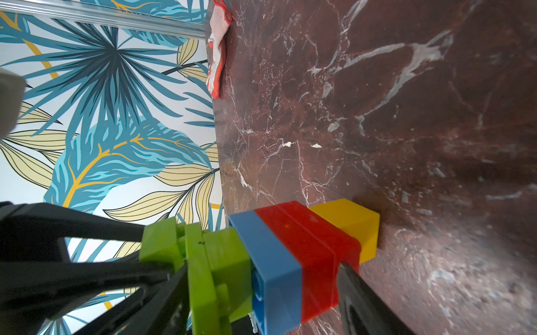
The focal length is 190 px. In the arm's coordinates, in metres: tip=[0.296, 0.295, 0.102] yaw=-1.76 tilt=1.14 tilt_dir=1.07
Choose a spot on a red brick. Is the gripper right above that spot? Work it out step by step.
Red brick: pixel (317, 260)
Where the gripper would land: (265, 272)
Gap right in the image ≈ 0.012 m
Gap up in the image ≈ 0.006 m
Image right, in the arm's axes = (cos(yaw), sin(yaw)) = (cos(-1.76), sin(-1.76)) = (-0.188, -0.982)
Image up, in the arm's axes = (-sin(yaw), cos(yaw)) = (0.982, -0.188)
Move = gap right × image right + gap up × image up = 0.012 × (-0.188, -0.982) + 0.006 × (0.982, -0.188) = (0.004, -0.013) m
Target = tip + move = (0.296, 0.295) + (0.004, -0.013) = (0.300, 0.282) m
Length of the move = √(0.004² + (-0.013)²) = 0.014 m
Lined up (within 0.02 m)? 0.014 < 0.02, so yes
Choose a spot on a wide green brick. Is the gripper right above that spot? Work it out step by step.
Wide green brick: pixel (200, 278)
Where the gripper would land: (265, 272)
Gap right in the image ≈ -0.002 m
Gap up in the image ≈ 0.006 m, ignoring height (the point only appears below the landing spot because of the viewpoint)
Image right, in the arm's axes = (cos(yaw), sin(yaw)) = (cos(-1.76), sin(-1.76)) = (-0.188, -0.982)
Image up, in the arm's axes = (-sin(yaw), cos(yaw)) = (0.982, -0.188)
Move = gap right × image right + gap up × image up = -0.002 × (-0.188, -0.982) + 0.006 × (0.982, -0.188) = (0.006, 0.001) m
Target = tip + move = (0.296, 0.295) + (0.006, 0.001) = (0.302, 0.296) m
Length of the move = √(0.006² + 0.001²) = 0.006 m
Lined up (within 0.02 m)? 0.006 < 0.02, so yes
